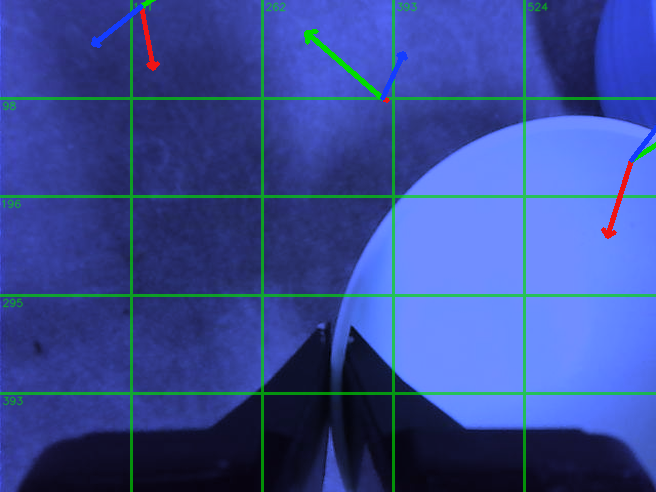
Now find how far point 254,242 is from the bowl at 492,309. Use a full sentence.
The bowl at 492,309 and point 254,242 are 89 mm apart.

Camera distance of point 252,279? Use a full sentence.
Point 252,279 is at a depth of 177 mm.

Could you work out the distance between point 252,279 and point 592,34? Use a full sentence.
Between point 252,279 and point 592,34, the distance is 199 mm.

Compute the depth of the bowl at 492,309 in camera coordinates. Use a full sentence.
Along the camera's viewing axis, the bowl at 492,309 is 154 mm out.

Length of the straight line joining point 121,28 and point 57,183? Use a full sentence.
The 3D distance between point 121,28 and point 57,183 comes to 63 mm.

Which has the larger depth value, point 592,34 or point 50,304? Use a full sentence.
Given point 592,34 and point 50,304, the farther one from the lens is point 592,34.

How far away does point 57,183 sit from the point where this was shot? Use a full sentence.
The camera is separated from point 57,183 by 164 mm.

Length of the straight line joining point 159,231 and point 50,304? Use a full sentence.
The segment joining point 159,231 and point 50,304 has a length of 43 mm.

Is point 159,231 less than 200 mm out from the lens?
Yes

